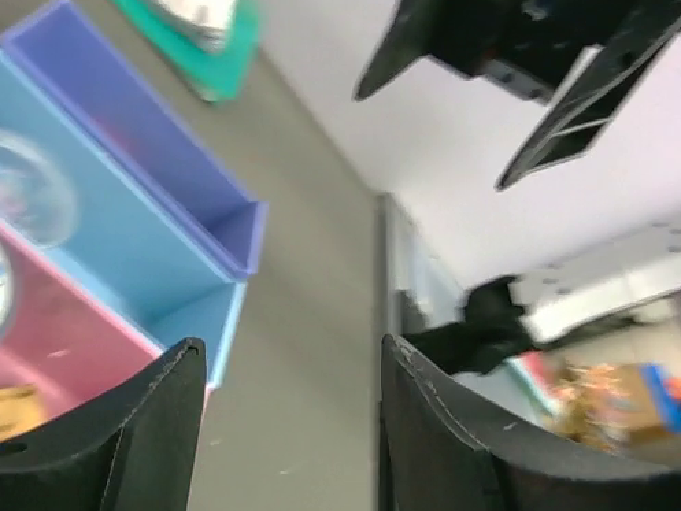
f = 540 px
Query: For alignment with the purple bin at x=55, y=44, what lateral step should the arm take? I need it in inches. Number only. Use signs: + is right.
Result: -5.2
Query: left/right distance from the fingertips to the blue bin at x=129, y=254
I need it in inches. Number only. Positive means right.
Result: -3.5
Query: Where along the depth axis is the blue bin at x=129, y=254, counting from the camera? I need it in inches. Number only.
Result: 11.8
Query: What is the depth gap between the gripper fingertips and the purple bin at x=55, y=44, along the approach direction only? I need it in inches. Number only.
Result: 8.3
